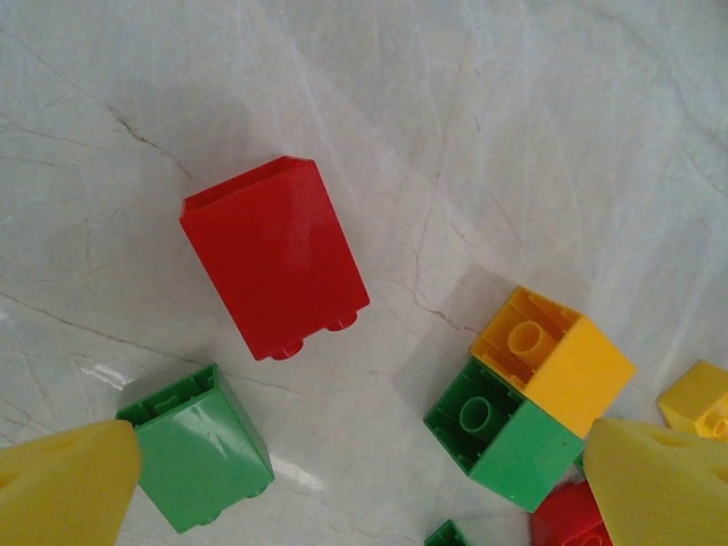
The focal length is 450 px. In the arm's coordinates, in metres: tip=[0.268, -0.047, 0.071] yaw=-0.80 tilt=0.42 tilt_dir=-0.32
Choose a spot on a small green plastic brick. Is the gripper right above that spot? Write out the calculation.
Small green plastic brick: at (206, 461)
Going straight down, the gripper lands at: (295, 343)
Offset right in the image ≈ -0.031 m
Offset up in the image ≈ -0.024 m
Image right, in the arm's axes = (cos(yaw), sin(yaw)) = (cos(-0.80), sin(-0.80)) = (0.697, -0.717)
Image up, in the arm's axes = (-sin(yaw), cos(yaw)) = (0.717, 0.697)
Move = offset right * image right + offset up * image up = -0.031 * (0.697, -0.717) + (-0.024) * (0.717, 0.697) = (-0.039, 0.005) m
Goal = tip + move = (0.268, -0.047) + (-0.039, 0.005) = (0.229, -0.042) m
Length of the move = sqrt((-0.039)^2 + 0.005^2) = 0.039 m
Lined up (within 0.02 m)? 0.039 >= 0.02, so no
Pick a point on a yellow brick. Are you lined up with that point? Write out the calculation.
Yellow brick: at (544, 347)
Going straight down, the gripper lands at: (295, 343)
Offset right in the image ≈ 0.076 m
Offset up in the image ≈ -0.003 m
Image right, in the arm's axes = (cos(yaw), sin(yaw)) = (cos(-0.80), sin(-0.80)) = (0.697, -0.717)
Image up, in the arm's axes = (-sin(yaw), cos(yaw)) = (0.717, 0.697)
Move = offset right * image right + offset up * image up = 0.076 * (0.697, -0.717) + (-0.003) * (0.717, 0.697) = (0.051, -0.057) m
Goal = tip + move = (0.268, -0.047) + (0.051, -0.057) = (0.319, -0.104) m
Length of the move = sqrt(0.051^2 + (-0.057)^2) = 0.076 m
Lined up (within 0.02 m)? 0.076 >= 0.02, so no
